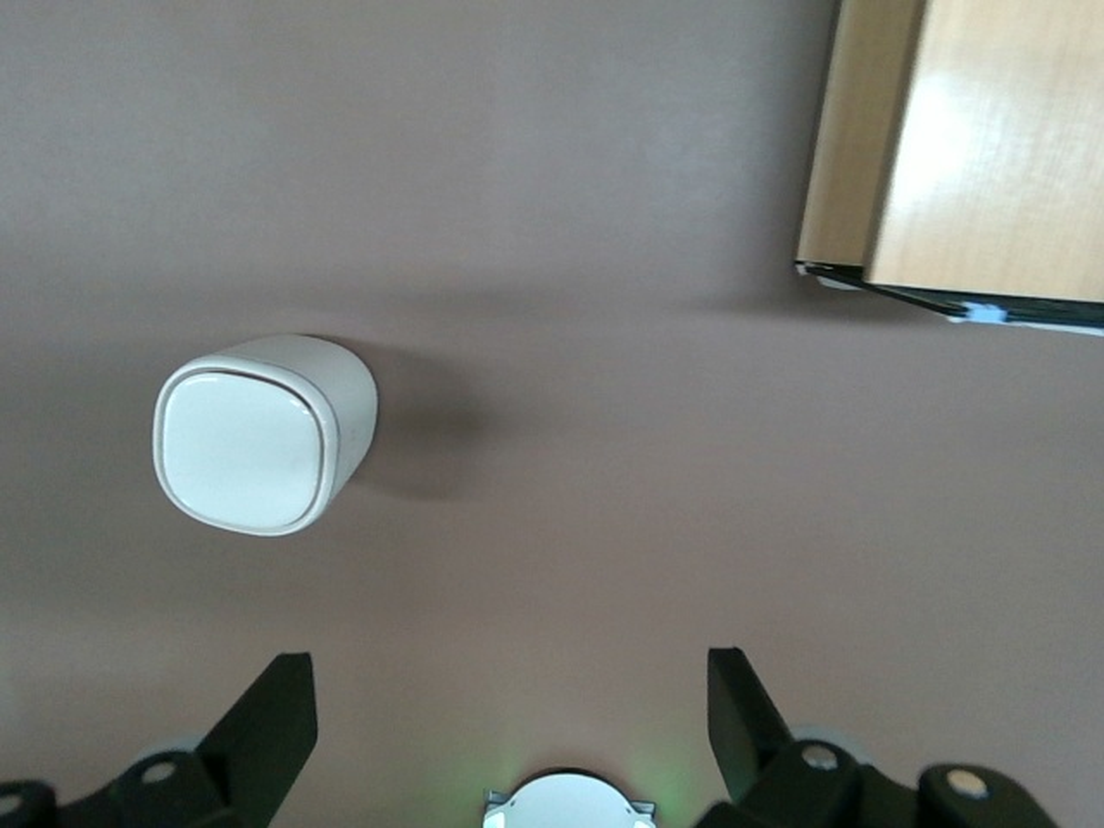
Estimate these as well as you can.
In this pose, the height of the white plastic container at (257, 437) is 5.4 inches.
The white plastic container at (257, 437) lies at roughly 18.3 inches from the camera.
